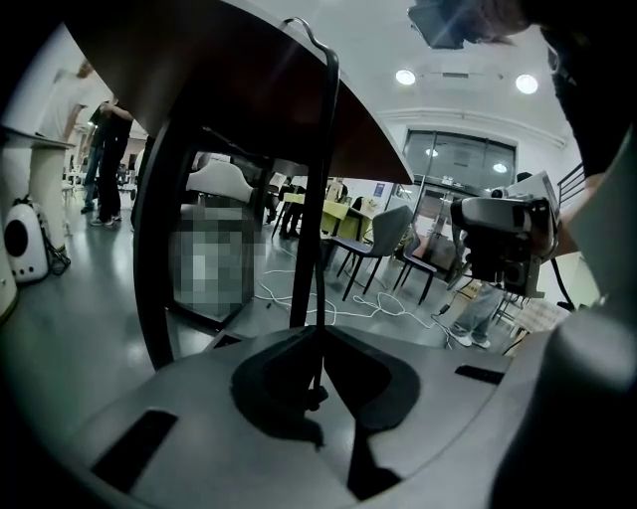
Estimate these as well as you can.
[request] What's the camera depth reading for the surface at (429,184)?
A) 3.518 metres
B) 1.346 metres
C) 2.176 metres
D) 0.832 metres
[reply] A
[request] What's the camera depth reading for the surface at (364,119)?
A) 0.097 metres
B) 0.172 metres
[reply] B
[request] Between the surface at (363,147) and the surface at (233,321), which is nearer the lens?
A) the surface at (233,321)
B) the surface at (363,147)
[reply] B
[request] What is the Euclidean distance between the surface at (233,321) and the surface at (363,147)?
A) 1.804 metres
B) 0.830 metres
[reply] B
